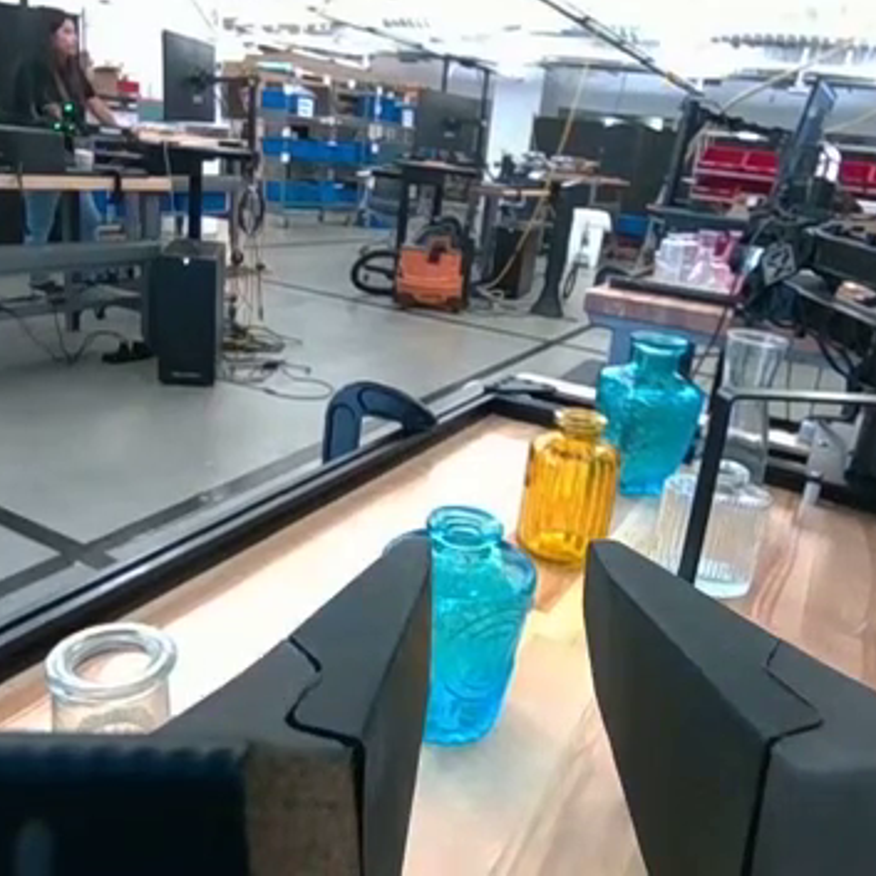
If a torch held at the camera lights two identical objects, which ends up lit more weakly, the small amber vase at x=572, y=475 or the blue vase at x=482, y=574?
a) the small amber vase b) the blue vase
a) the small amber vase
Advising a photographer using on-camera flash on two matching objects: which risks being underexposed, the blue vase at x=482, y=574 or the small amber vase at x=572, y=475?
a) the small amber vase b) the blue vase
a) the small amber vase
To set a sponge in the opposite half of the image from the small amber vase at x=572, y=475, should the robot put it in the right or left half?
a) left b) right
a) left
